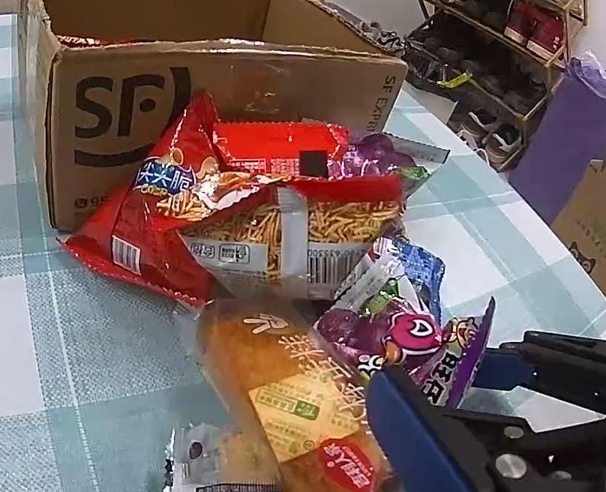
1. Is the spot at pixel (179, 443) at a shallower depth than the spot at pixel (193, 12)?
Yes
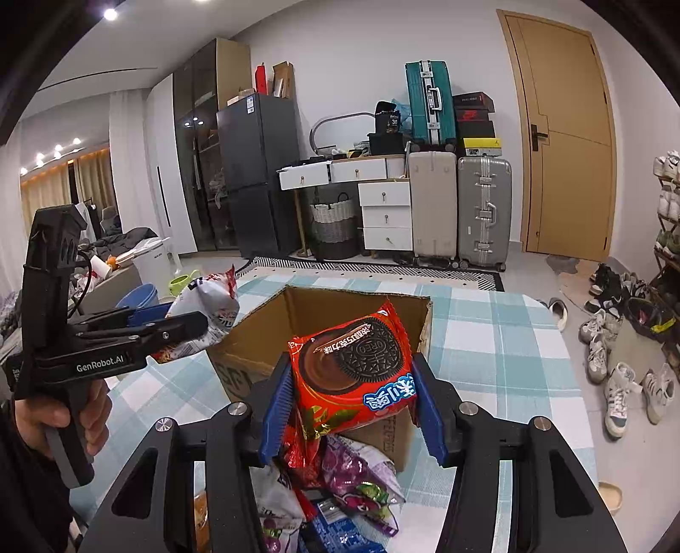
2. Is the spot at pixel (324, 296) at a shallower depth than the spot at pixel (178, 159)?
Yes
